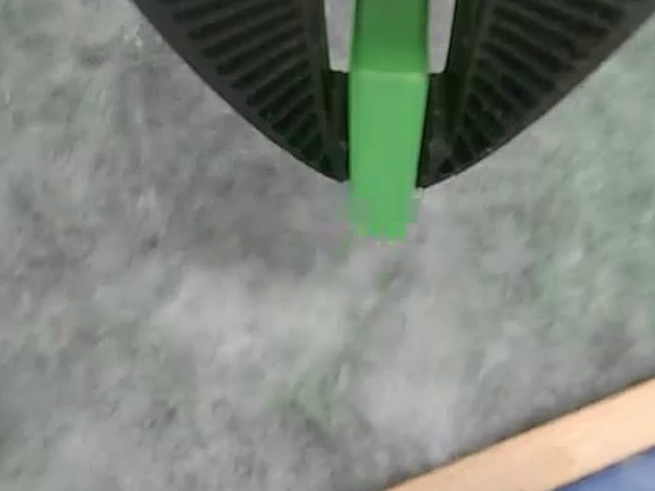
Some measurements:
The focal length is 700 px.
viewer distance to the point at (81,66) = 16.7 cm
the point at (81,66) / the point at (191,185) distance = 4.3 cm
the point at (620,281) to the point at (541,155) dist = 3.2 cm
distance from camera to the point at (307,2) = 8.8 cm
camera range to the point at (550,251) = 13.9 cm
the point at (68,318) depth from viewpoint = 13.7 cm
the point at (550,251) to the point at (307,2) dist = 7.6 cm
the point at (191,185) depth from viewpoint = 15.1 cm
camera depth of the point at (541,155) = 15.0 cm
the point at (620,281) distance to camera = 13.6 cm
